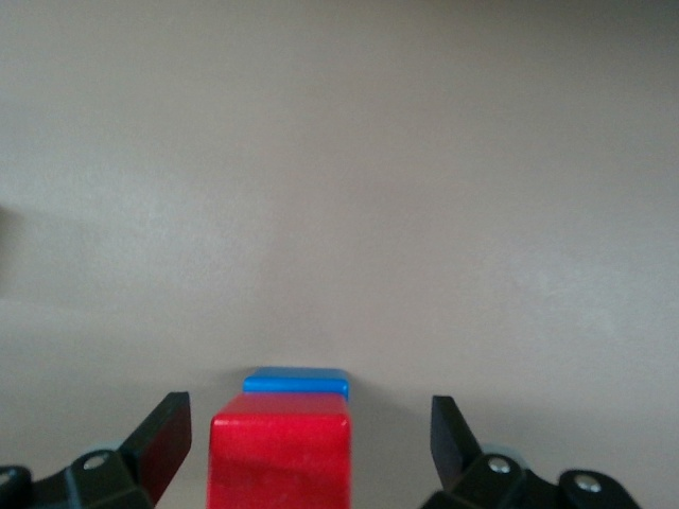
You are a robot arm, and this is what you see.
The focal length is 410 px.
Prompt: Aligning with the red block seen at (282, 456). Lateral correction? Vertical correction? (in cm) Return JSON. Use signs: + is left and up.
Response: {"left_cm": 1.0, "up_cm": -0.7}

Prompt: I need the approach-axis distance from the fingertips to the blue block seen at (297, 382). (in cm) Return JSON.
Response: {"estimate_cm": 3.1}

Prompt: How far to the left or right of where the gripper is pointing is the blue block seen at (297, 382)? (in cm) Return JSON. Positive means left.
Response: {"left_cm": 1.0}

